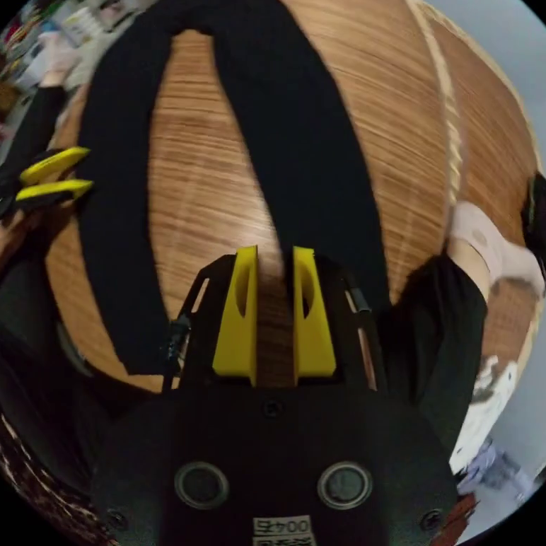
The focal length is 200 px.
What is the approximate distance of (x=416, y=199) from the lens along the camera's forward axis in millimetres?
297

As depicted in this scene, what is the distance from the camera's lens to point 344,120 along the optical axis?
0.275 meters

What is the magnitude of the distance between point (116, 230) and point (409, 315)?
0.505m

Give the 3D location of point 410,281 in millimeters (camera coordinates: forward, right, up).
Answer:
(318, 258, -19)

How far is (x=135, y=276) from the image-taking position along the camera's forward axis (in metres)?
0.303

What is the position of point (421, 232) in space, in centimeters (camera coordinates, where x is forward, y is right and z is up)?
(30.5, 28.1, 7.3)

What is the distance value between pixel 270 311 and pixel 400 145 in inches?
15.66

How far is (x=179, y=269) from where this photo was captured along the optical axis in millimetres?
310

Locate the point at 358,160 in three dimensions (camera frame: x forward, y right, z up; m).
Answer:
(0.287, 0.147, 0.192)

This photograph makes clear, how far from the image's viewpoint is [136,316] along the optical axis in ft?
1.026

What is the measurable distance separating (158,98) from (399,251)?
1.845 feet

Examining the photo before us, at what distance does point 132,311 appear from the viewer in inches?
12.26

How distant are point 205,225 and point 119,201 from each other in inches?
7.15

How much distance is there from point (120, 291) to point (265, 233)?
0.290 meters

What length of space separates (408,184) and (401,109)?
177mm

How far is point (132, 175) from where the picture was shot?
0.280m

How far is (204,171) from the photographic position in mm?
288

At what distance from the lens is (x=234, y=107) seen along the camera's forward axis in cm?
26.8
